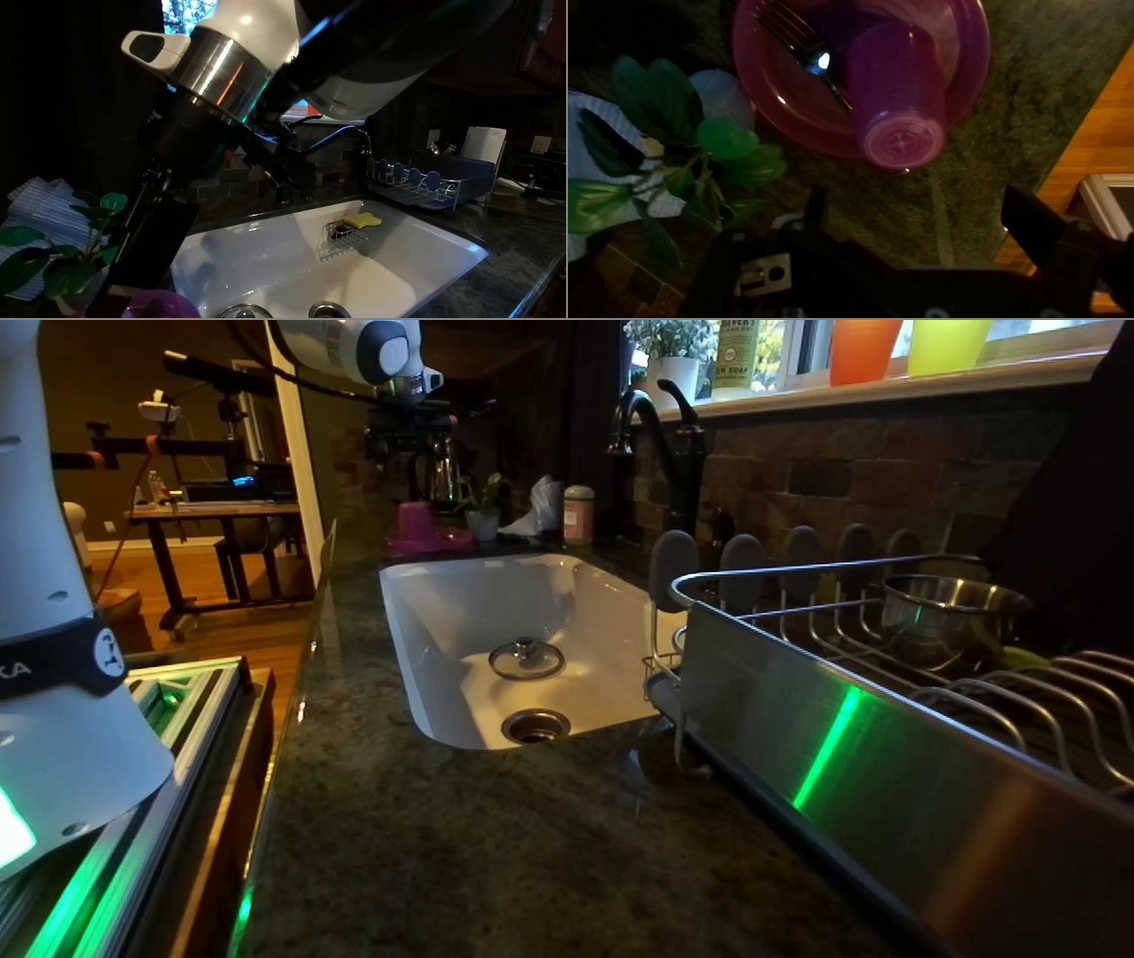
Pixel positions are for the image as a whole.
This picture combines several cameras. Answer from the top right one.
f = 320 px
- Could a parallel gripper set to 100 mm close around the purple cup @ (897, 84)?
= yes
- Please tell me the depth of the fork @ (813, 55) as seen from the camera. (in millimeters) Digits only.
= 241
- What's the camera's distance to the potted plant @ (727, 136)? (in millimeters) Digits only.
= 191
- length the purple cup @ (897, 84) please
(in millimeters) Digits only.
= 102
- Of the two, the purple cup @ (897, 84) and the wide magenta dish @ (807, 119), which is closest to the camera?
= purple cup
